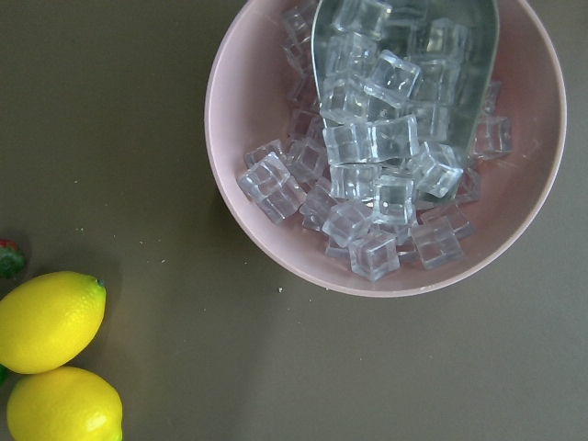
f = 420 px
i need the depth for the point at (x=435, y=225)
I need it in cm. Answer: Around 26.1 centimetres.
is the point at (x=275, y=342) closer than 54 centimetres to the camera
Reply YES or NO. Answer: YES
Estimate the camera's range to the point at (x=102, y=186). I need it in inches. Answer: Roughly 13.8 inches from the viewpoint.
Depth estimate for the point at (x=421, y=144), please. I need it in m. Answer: It's roughly 0.246 metres from the lens.
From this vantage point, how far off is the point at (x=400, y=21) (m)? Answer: About 0.247 metres.
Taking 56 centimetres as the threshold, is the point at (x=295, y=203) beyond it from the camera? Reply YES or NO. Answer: NO
